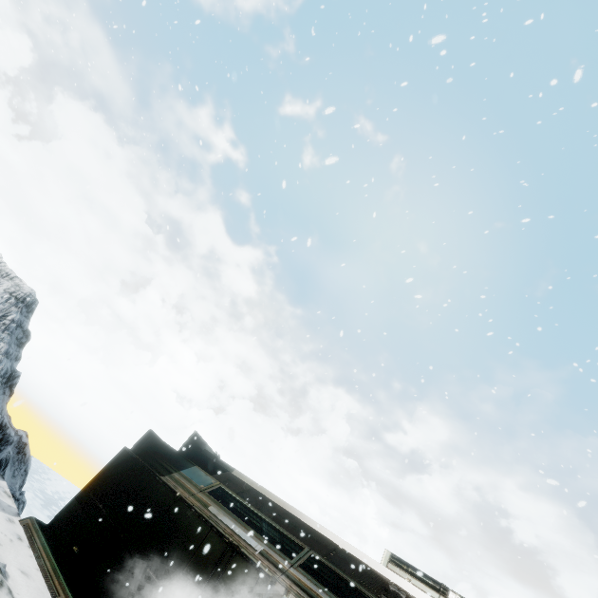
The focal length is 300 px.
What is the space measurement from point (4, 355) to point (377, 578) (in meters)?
14.3

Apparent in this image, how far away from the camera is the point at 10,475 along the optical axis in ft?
39.8

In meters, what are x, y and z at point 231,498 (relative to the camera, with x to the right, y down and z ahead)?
(-3.06, 8.99, 13.69)

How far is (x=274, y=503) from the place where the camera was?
34.3 ft

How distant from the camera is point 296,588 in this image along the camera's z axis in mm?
6479

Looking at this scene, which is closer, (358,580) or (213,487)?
(358,580)

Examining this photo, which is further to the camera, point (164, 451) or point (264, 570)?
point (164, 451)

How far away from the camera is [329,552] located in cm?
852

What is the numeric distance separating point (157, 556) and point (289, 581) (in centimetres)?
344

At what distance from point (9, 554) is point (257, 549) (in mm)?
5708

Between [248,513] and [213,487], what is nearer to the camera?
[213,487]

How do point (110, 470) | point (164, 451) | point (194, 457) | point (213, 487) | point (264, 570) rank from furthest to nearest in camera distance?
1. point (194, 457)
2. point (164, 451)
3. point (110, 470)
4. point (213, 487)
5. point (264, 570)

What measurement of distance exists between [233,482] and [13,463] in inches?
369

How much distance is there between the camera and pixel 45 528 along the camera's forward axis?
8.95 meters

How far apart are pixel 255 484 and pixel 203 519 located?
390cm

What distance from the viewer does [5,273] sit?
12365 mm

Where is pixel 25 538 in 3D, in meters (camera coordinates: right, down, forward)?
(-7.33, 6.42, 8.16)

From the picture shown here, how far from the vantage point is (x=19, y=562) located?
709cm

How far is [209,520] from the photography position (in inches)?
309

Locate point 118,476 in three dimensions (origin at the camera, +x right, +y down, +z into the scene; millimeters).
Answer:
(-5898, 5779, 9931)

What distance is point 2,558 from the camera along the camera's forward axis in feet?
22.2

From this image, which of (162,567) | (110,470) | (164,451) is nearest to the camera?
(162,567)

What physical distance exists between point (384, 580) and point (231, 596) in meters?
4.12
